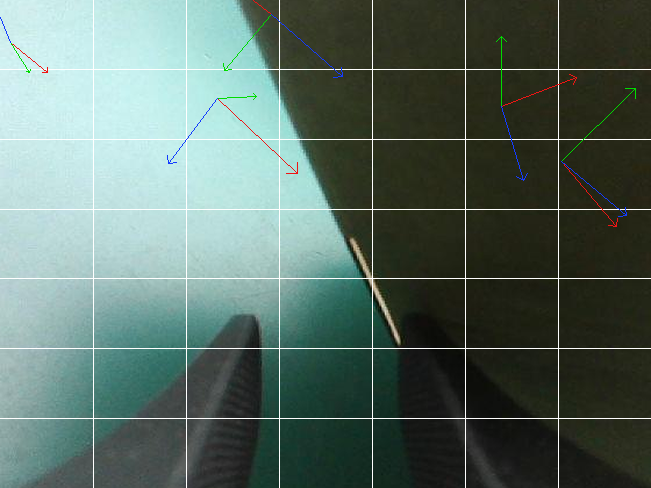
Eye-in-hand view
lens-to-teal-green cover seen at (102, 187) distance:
16.7in
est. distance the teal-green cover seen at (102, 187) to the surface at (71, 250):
2.3in
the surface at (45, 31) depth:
19.1in
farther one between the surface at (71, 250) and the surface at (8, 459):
the surface at (71, 250)
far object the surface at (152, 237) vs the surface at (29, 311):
the surface at (152, 237)
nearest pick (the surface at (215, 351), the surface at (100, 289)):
the surface at (215, 351)
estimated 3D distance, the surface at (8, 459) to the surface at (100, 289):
4.4in
